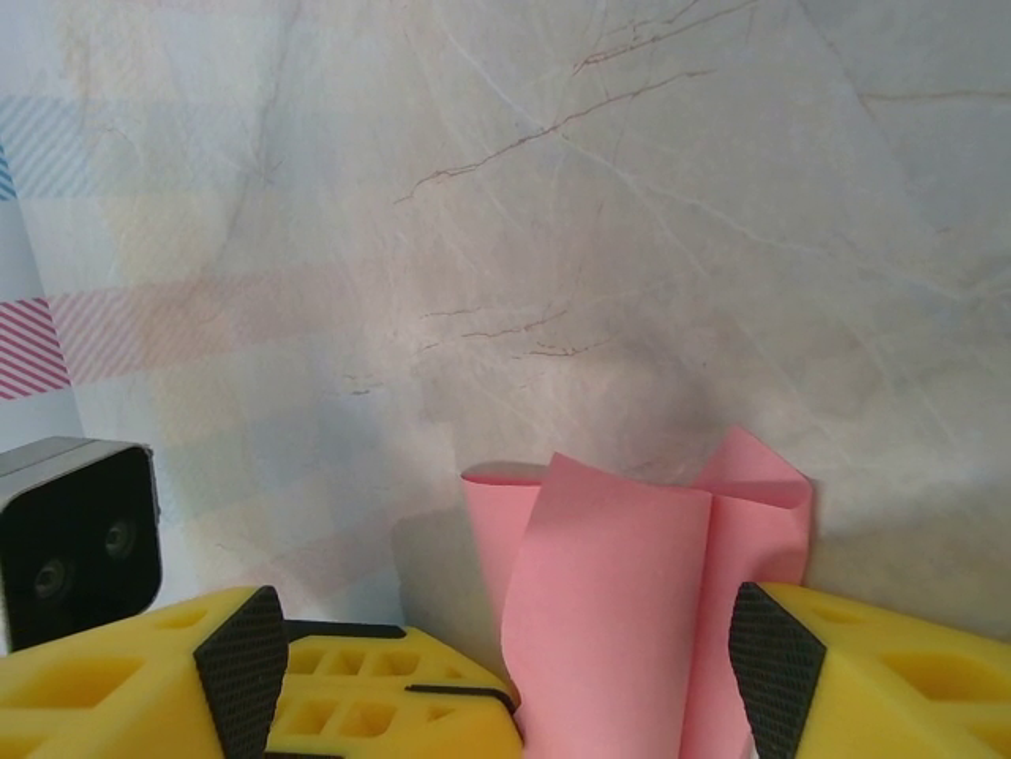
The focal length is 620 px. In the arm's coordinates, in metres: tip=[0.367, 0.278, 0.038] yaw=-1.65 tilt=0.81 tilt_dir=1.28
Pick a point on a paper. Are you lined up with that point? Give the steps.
Paper: pixel (612, 573)
Going straight down, the gripper lands at: (583, 566)
Error right in the picture ≈ 0.004 m
Error up in the picture ≈ 0.000 m
Picture right, in the arm's axes = (cos(yaw), sin(yaw)) = (cos(-1.65), sin(-1.65)) = (-0.079, -0.997)
Picture up, in the arm's axes = (-sin(yaw), cos(yaw)) = (0.997, -0.079)
Move = error right × picture right + error up × picture up = 0.004 × (-0.079, -0.997) + 0.000 × (0.997, -0.079) = (0.000, -0.004) m
Goal = tip + move = (0.367, 0.278) + (0.000, -0.004) = (0.367, 0.274) m
Distance to move = √(0.000² + (-0.004)²) = 0.004 m
Lined up (within 0.02 m)? 0.004 < 0.02, so yes
